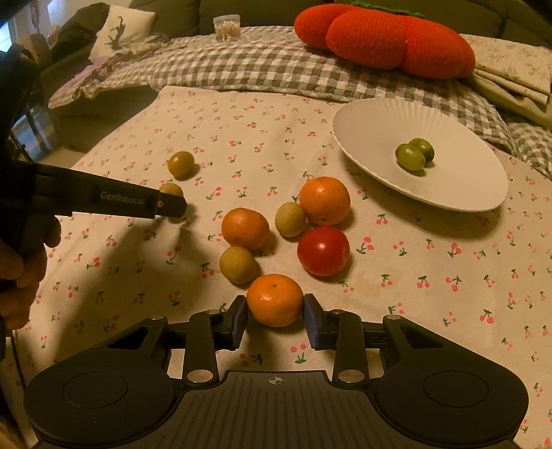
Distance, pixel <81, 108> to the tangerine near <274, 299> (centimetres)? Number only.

102.9

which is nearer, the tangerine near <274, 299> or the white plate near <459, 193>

tangerine

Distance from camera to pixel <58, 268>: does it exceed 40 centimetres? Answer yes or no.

No

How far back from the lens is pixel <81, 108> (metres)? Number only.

0.655

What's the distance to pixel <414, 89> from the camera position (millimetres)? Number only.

313

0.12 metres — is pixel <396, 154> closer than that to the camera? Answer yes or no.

No

